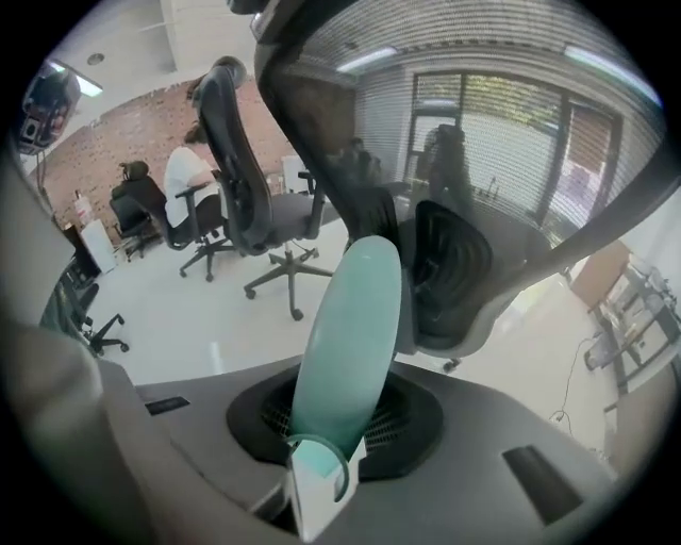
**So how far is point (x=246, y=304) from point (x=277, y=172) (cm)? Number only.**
403

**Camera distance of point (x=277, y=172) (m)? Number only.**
3.85

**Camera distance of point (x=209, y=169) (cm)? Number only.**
103

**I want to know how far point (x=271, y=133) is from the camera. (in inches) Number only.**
123

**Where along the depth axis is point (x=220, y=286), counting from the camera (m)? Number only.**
1.40

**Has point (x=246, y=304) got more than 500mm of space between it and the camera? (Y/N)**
Y

